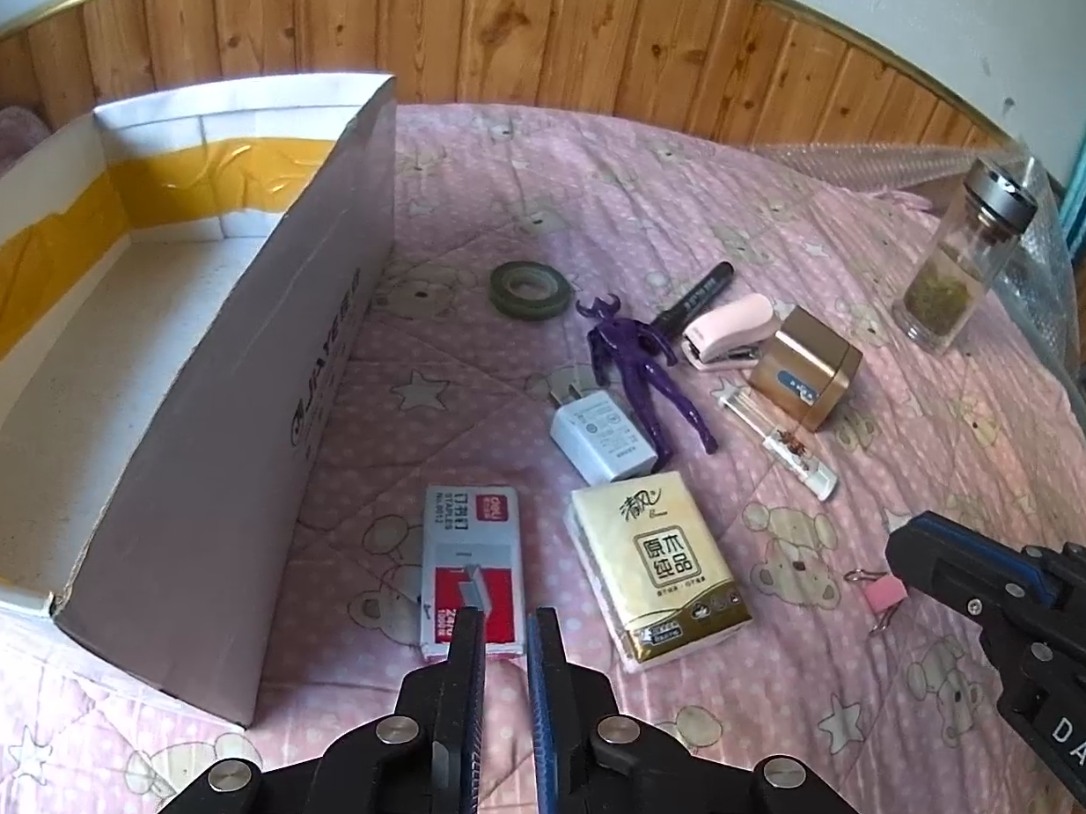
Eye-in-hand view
Q1. If only the right half of the picture were kept, would the pink stapler be cropped out?
1. yes 2. no
A1. 2. no

Q2. Reading the scene left to right like a line of text, which comes first, the pink stapler or the tape roll?
1. the tape roll 2. the pink stapler
A2. 1. the tape roll

